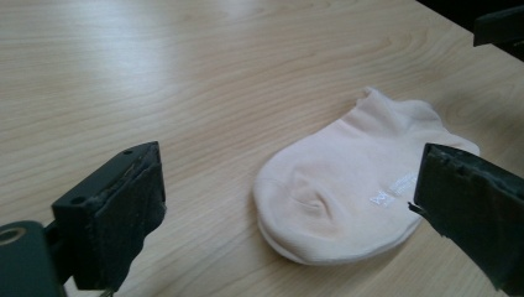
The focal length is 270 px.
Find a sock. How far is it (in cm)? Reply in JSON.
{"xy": [334, 188], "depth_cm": 15.4}
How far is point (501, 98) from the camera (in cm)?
30.2
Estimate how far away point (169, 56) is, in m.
0.22
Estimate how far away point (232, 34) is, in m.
0.26
